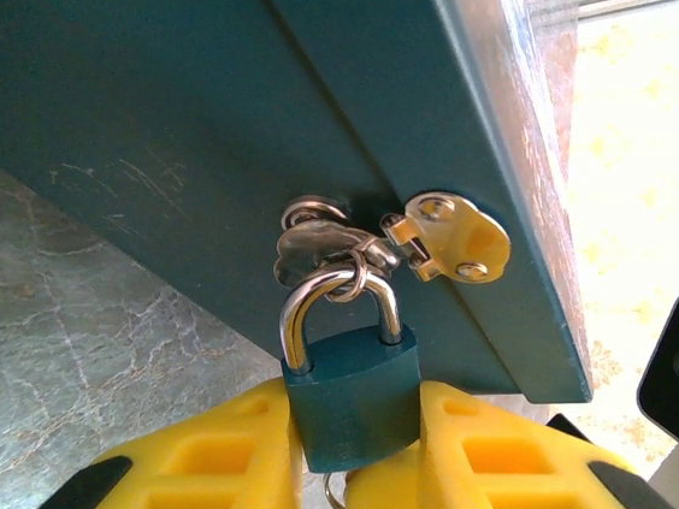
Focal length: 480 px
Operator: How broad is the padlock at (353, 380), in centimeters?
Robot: Roughly 2.3 centimeters.
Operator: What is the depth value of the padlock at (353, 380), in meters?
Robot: Its depth is about 0.077 meters.
